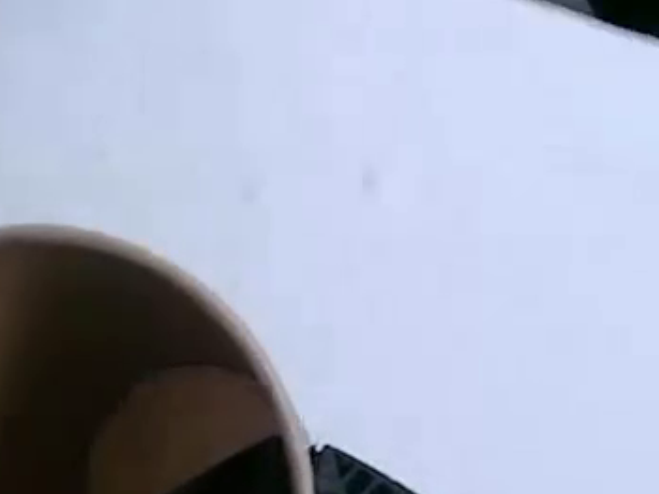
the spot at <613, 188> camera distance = 18.9 inches
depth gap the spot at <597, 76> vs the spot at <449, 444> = 6.2 inches
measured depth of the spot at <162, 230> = 14.1 inches
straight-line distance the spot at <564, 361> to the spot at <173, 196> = 7.9 inches
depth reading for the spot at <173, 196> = 14.5 inches
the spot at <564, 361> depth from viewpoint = 16.2 inches
